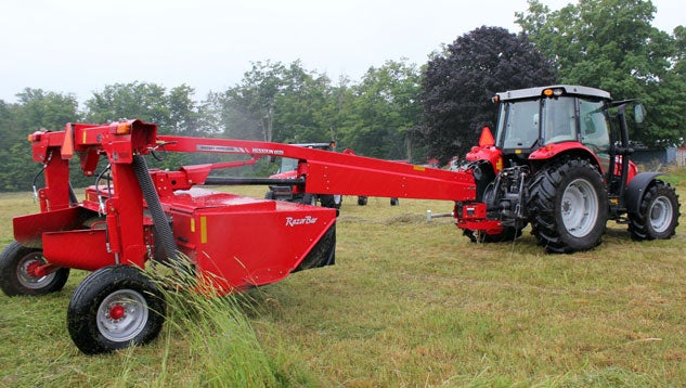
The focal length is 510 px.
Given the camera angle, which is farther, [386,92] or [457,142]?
[386,92]

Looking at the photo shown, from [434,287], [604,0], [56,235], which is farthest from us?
[604,0]

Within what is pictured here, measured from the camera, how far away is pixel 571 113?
6.66 meters

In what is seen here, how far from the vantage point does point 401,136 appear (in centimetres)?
3912

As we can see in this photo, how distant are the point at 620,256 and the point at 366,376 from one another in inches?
175

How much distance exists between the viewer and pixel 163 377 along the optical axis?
2.10 m

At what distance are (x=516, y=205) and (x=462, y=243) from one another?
1.39 m

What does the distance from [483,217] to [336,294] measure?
253 centimetres

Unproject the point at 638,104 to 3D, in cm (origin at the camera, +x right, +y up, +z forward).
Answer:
(396, 120, 678)

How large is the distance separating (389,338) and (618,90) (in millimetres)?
28734

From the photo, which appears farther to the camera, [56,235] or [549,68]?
[549,68]

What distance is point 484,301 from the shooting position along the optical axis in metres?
4.36

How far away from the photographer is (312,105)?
145 feet

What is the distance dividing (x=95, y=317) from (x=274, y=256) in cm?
133

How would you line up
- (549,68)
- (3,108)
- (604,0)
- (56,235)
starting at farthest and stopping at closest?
1. (3,108)
2. (604,0)
3. (549,68)
4. (56,235)

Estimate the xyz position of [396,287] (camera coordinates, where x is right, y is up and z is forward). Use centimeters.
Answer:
(52, -92, 499)

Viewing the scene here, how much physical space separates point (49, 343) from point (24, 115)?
4124 cm

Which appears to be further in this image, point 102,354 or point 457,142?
point 457,142

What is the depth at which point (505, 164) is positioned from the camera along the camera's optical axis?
700 centimetres

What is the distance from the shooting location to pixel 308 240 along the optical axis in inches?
165

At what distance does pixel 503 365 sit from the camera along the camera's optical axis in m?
3.02

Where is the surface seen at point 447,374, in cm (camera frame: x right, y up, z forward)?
(60, -103, 291)

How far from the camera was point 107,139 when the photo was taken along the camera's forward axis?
349 centimetres
